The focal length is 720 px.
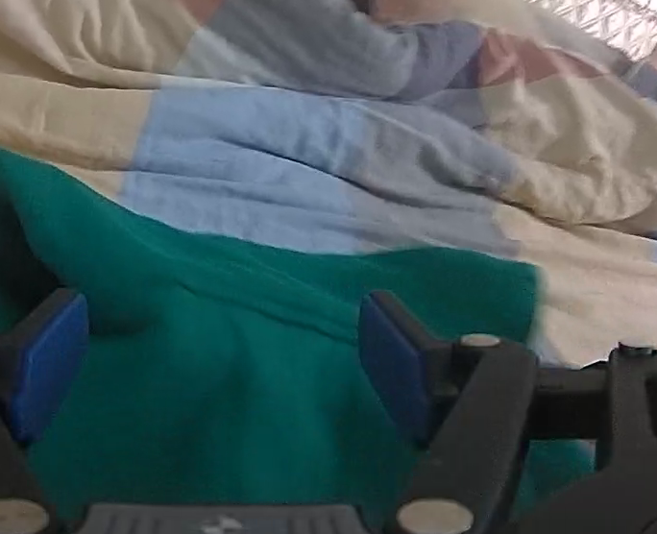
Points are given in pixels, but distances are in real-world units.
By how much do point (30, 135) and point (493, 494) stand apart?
40.9 centimetres

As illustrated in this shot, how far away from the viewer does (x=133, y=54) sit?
0.498m

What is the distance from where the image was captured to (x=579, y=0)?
1.077 m

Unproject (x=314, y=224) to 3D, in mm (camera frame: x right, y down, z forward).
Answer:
(-10, -30, 503)

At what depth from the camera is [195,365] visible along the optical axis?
24.6cm

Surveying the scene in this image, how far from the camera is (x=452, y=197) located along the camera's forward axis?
0.612 metres

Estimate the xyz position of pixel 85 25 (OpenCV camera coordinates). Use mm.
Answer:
(-176, -174, 486)

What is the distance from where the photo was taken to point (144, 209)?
43.3cm

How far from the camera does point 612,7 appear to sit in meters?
1.112

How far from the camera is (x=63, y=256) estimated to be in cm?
24.4

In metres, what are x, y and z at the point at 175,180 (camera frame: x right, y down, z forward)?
(-0.099, -0.056, 0.462)

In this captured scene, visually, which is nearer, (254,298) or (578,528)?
(578,528)

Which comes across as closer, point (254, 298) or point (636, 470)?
point (636, 470)

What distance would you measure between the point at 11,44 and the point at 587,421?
1.567 ft

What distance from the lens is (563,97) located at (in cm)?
71.4

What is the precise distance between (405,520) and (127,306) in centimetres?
19.5

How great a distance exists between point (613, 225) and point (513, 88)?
0.587ft

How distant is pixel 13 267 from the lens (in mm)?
251

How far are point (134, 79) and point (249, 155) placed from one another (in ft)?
0.319
